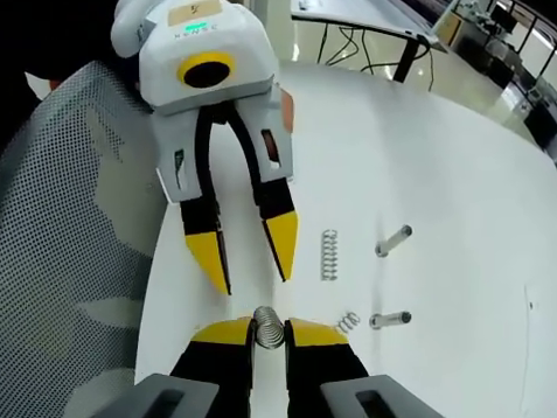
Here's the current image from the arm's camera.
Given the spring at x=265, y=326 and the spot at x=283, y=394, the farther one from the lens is the spot at x=283, y=394.
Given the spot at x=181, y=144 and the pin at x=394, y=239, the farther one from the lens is the pin at x=394, y=239.
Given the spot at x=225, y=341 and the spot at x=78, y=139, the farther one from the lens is the spot at x=78, y=139.
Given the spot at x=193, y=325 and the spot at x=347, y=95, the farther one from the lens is the spot at x=347, y=95.
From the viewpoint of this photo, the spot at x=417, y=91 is 0.45m away.
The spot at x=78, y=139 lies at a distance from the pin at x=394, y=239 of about 0.32m.
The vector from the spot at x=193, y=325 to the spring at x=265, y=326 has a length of 0.13m.
